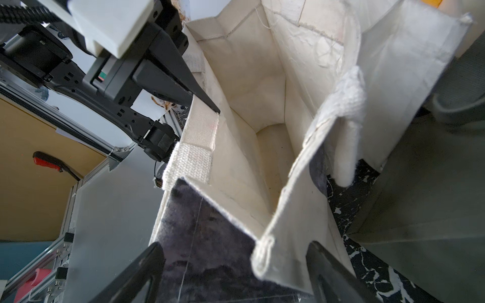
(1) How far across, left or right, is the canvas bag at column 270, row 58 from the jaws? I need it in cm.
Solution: right 5.0
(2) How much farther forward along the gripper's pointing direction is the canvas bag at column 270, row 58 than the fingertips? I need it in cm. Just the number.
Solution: 25.1
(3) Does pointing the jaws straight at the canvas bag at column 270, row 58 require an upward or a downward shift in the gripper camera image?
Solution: up
